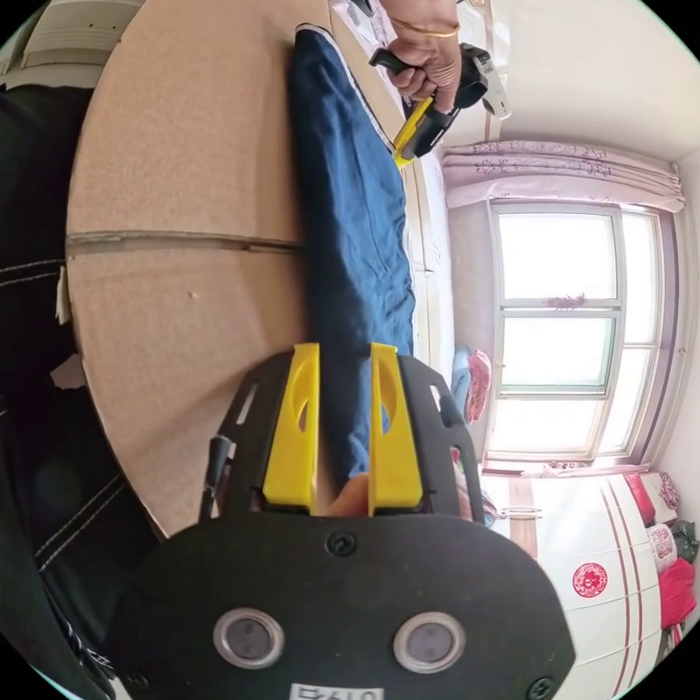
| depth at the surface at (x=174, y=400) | 0.5 feet |
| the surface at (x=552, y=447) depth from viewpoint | 10.7 feet |
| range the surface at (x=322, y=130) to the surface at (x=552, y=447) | 16.3 feet |
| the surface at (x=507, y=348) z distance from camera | 10.8 feet |
